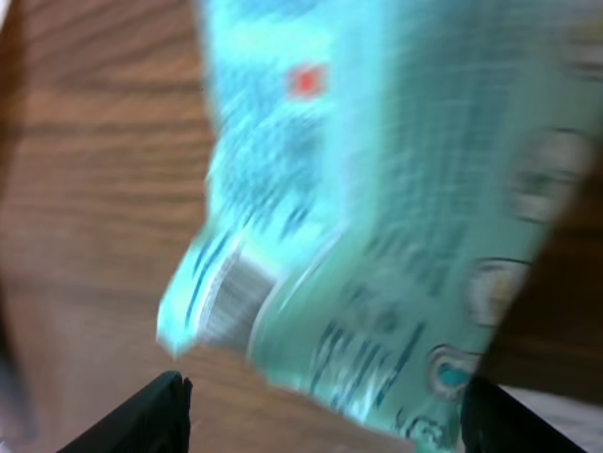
The sideways correction needed to align the end effector with the green packet is 0.6 in right.
Along the tool axis, the green packet sits beyond the tool tip by 0.7 in.
The up/down offset of the green packet from the tool axis, in the tool frame, is 2.3 in up.
